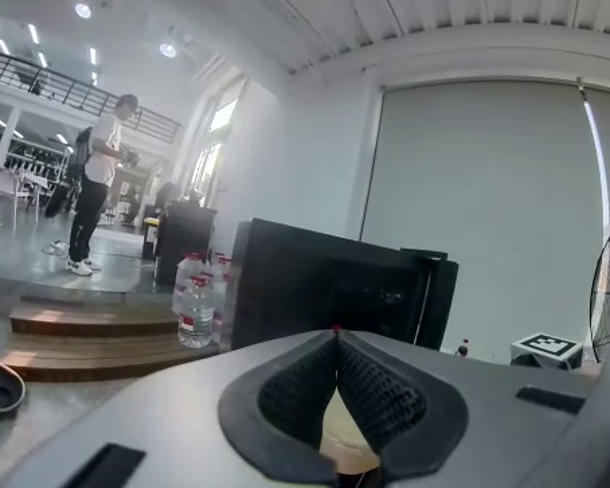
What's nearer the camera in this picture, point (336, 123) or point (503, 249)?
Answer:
point (503, 249)
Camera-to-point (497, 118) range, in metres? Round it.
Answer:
about 1.1 m
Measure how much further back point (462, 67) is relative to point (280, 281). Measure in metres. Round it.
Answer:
about 0.9 m
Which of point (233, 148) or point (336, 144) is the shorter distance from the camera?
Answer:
point (336, 144)
